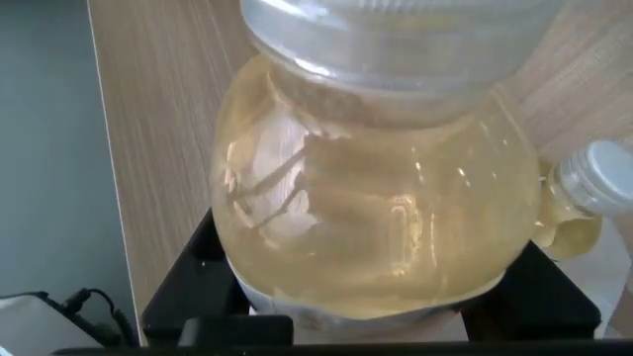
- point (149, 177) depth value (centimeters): 27.8
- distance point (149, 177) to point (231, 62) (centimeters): 16.3
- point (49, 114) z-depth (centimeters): 94.0
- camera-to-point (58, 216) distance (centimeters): 82.8
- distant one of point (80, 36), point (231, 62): point (80, 36)
